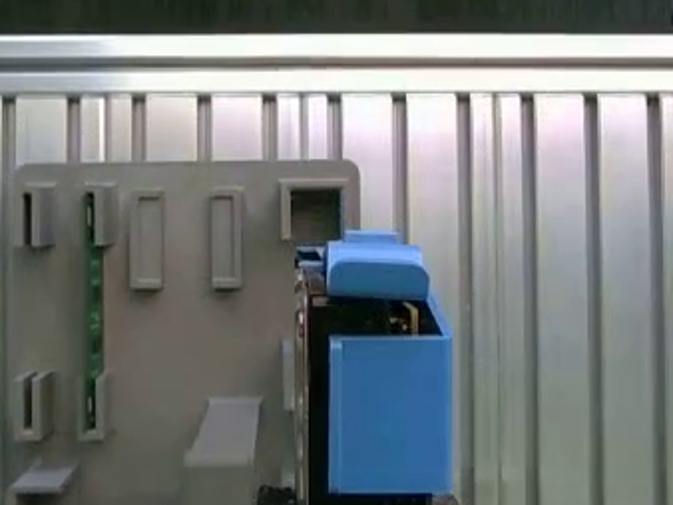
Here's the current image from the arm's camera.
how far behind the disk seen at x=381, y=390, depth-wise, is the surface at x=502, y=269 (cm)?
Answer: Roughly 36 cm
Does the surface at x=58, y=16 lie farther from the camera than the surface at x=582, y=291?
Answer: Yes
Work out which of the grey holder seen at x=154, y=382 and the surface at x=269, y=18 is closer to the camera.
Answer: The grey holder seen at x=154, y=382
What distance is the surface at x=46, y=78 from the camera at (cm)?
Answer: Roughly 46 cm
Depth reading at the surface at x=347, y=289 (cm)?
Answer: Roughly 13 cm
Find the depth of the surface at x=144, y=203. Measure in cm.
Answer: Roughly 46 cm
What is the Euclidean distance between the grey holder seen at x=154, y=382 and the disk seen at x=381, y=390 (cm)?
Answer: Roughly 37 cm
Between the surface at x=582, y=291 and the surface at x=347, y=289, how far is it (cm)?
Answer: Roughly 39 cm
